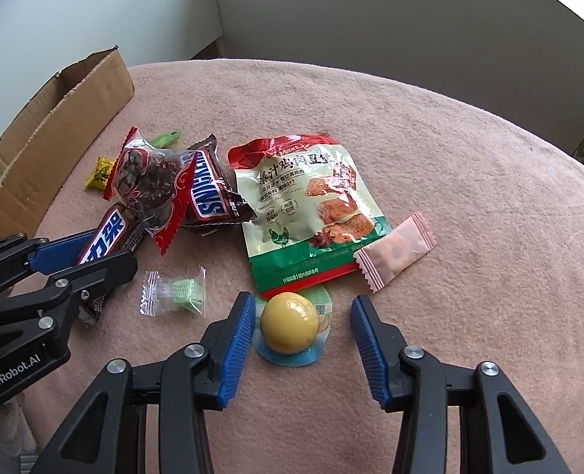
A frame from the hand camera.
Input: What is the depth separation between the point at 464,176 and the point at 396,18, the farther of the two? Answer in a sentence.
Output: From the camera, the point at 396,18 is more distant than the point at 464,176 by 258 mm.
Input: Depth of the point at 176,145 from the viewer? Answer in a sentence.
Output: The point at 176,145 has a depth from the camera of 180 mm.
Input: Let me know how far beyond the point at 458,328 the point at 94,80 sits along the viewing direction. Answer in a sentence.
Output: Compared with the point at 458,328, the point at 94,80 is farther from the lens by 55 mm.
